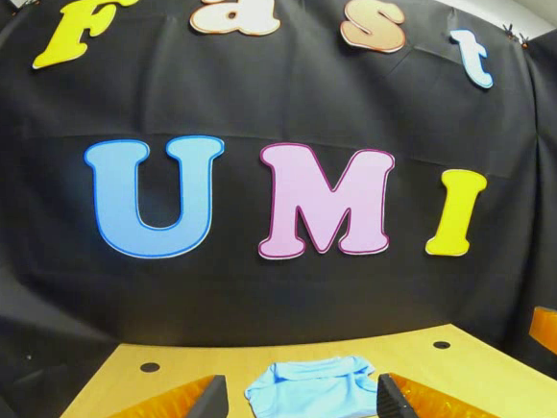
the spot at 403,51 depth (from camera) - 77.6 centimetres
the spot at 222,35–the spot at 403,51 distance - 52.6 centimetres
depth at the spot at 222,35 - 69.8 centimetres
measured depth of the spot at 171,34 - 67.1 centimetres
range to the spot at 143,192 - 67.5 centimetres
